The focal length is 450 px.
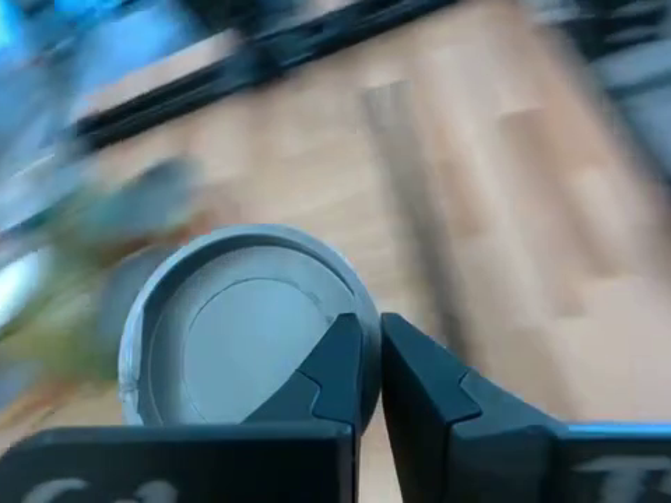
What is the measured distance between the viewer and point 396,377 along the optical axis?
0.08 metres

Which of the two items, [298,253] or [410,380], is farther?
[298,253]

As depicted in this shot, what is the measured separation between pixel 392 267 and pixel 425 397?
23.0 centimetres

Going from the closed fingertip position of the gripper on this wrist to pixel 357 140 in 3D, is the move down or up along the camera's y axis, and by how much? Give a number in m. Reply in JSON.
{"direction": "up", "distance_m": 0.109}

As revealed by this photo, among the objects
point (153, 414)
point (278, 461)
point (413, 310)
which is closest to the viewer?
point (278, 461)

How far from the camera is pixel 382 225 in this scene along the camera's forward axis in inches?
12.35

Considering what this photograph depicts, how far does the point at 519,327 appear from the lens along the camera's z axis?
0.877 ft

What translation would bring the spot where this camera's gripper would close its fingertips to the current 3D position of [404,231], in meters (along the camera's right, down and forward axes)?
(0.038, -0.034, 0.196)

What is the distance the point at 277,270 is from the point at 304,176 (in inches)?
10.21

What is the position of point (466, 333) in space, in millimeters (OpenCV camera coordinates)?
(75, 47, 262)

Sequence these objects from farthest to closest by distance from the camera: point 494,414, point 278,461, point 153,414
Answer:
1. point 153,414
2. point 494,414
3. point 278,461

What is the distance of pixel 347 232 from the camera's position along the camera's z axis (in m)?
0.32

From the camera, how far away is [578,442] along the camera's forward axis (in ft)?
0.12

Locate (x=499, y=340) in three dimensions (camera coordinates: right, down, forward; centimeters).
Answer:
(9.6, 5.2, 26.7)

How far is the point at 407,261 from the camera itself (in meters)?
0.29

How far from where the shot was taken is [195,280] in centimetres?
11.5

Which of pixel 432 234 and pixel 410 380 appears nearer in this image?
pixel 410 380

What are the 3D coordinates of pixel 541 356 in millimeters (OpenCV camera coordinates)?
(116, 59, 254)

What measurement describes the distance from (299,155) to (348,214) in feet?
0.27

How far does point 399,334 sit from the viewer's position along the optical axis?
0.300ft

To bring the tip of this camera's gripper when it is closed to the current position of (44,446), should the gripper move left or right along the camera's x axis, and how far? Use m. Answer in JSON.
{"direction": "left", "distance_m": 0.031}

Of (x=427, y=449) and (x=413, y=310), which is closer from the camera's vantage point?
(x=427, y=449)

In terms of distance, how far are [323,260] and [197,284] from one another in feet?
0.11

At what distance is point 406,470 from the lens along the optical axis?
0.259ft

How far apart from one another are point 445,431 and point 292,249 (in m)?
0.07

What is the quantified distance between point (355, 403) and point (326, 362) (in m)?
0.01

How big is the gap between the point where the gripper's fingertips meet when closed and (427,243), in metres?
0.20
